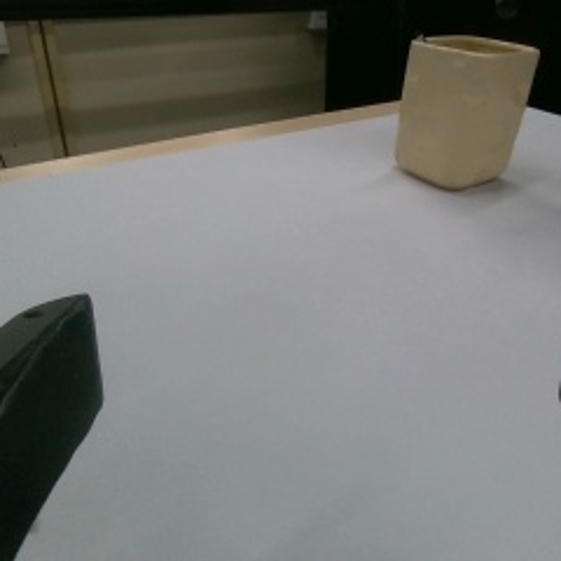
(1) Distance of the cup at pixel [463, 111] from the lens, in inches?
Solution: That's 15.1 inches.
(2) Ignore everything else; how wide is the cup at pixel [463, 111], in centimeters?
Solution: It's about 9.8 centimeters across.
